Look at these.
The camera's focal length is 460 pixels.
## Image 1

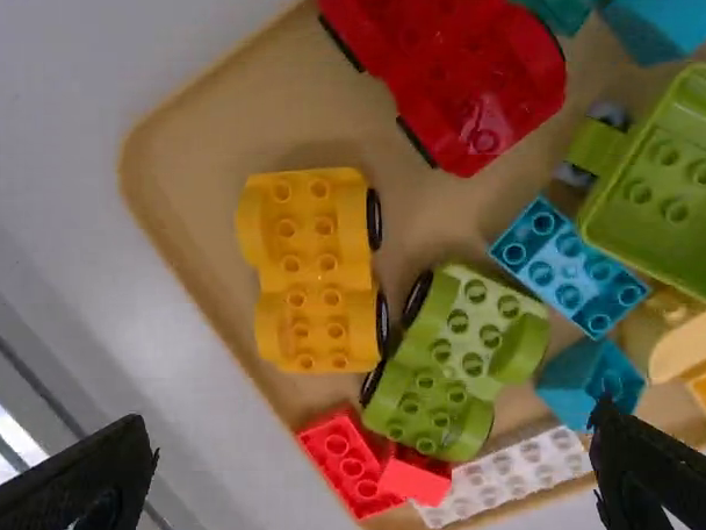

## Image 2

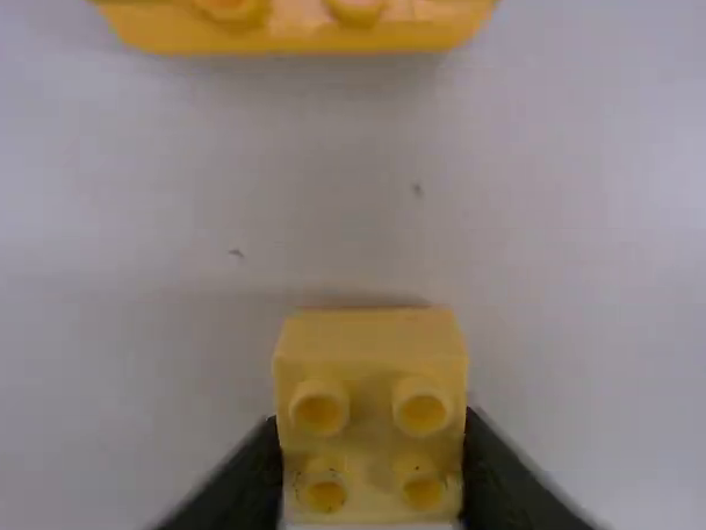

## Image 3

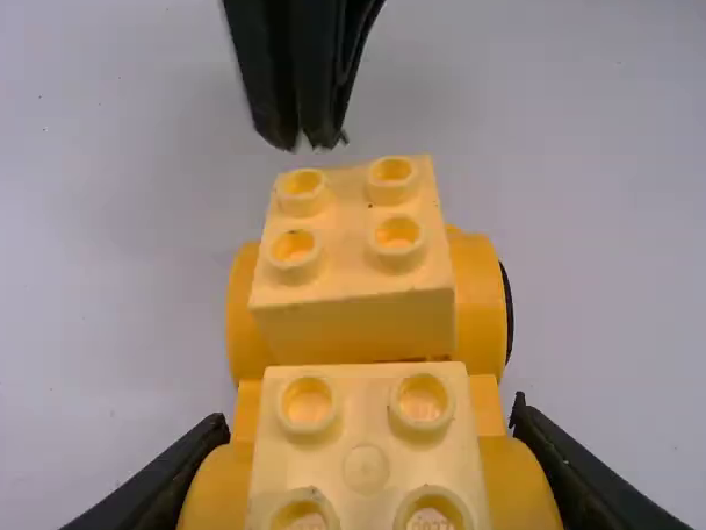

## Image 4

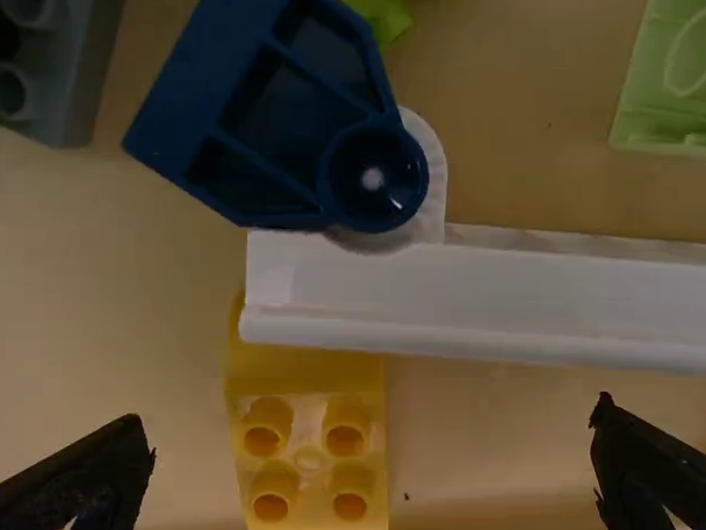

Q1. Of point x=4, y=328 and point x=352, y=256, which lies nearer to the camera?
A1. point x=352, y=256

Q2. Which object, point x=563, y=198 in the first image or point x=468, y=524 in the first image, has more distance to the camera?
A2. point x=468, y=524 in the first image

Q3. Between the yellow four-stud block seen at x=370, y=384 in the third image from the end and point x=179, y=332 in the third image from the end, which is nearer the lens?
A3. the yellow four-stud block seen at x=370, y=384 in the third image from the end

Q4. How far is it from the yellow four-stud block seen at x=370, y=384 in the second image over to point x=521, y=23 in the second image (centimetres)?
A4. 6.7cm

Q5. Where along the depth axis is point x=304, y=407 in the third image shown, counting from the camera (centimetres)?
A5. 6.7cm

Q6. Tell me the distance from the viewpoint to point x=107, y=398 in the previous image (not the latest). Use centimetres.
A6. 11.1cm

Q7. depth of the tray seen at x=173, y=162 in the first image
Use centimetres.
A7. 22.2cm

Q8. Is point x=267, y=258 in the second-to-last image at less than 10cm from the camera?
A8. yes

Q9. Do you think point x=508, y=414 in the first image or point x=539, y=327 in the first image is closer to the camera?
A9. point x=539, y=327 in the first image

